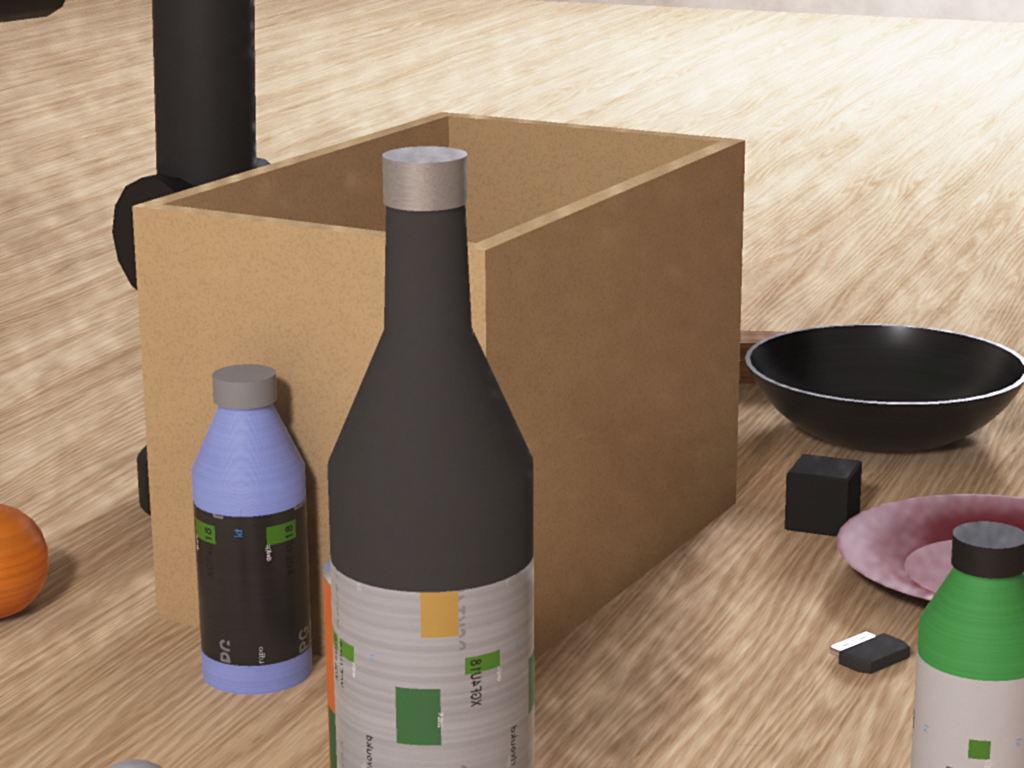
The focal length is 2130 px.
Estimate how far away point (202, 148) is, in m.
1.184
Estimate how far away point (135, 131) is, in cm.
245.3
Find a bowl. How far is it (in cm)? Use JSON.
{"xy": [886, 378], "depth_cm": 145.3}
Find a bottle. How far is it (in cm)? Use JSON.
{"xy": [431, 512], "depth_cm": 75.0}
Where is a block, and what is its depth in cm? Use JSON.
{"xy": [822, 494], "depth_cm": 121.3}
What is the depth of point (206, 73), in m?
1.171
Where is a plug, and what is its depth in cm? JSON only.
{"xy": [870, 652], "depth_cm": 104.9}
